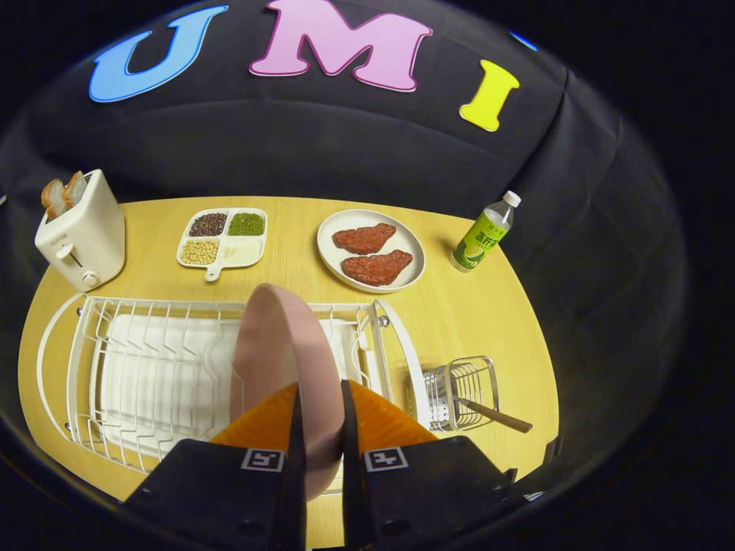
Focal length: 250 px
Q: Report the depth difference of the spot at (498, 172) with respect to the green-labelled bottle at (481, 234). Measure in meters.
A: 0.282 m behind.
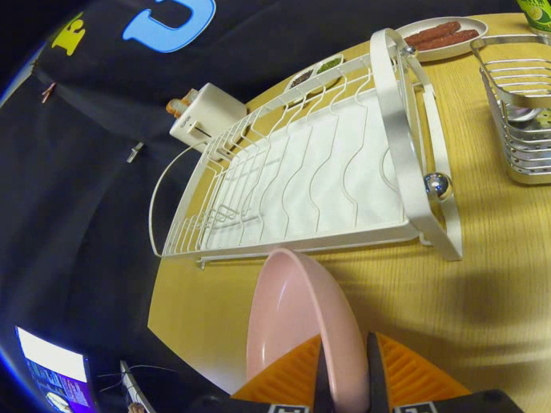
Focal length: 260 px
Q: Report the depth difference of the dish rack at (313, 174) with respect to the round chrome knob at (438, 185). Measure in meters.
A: 0.190 m behind.
